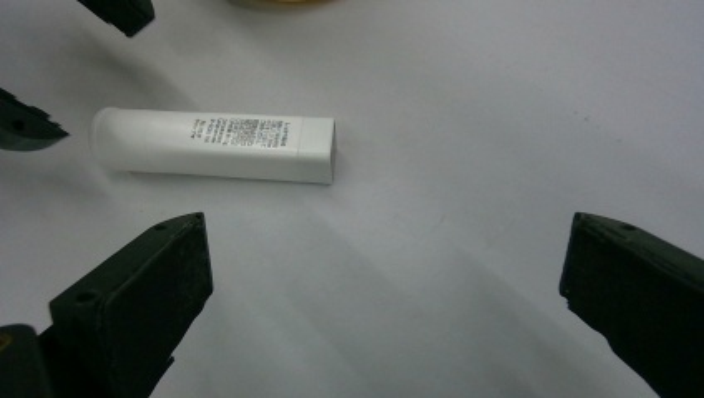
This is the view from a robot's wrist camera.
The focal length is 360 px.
Hey, how wide's the white tube? Report lengths in cm.
The white tube measures 2.3 cm across.
Where along the depth axis is the white tube, counting from the camera? Report lengths in cm.
The distance from the camera to the white tube comes out to 13.1 cm.
Estimate the actual length of the white tube. Report lengths in cm.
The real-world length of the white tube comes to approximately 9.1 cm.
